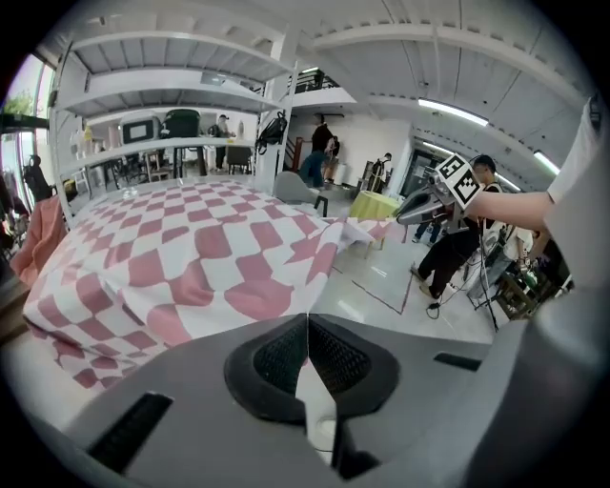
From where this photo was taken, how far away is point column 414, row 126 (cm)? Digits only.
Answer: 299
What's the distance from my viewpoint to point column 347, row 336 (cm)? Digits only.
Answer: 7
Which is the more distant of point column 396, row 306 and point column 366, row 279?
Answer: point column 366, row 279
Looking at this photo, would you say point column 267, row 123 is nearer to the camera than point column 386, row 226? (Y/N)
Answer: N
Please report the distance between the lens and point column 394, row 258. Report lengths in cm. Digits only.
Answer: 184
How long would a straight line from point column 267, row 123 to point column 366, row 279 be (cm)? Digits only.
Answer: 217
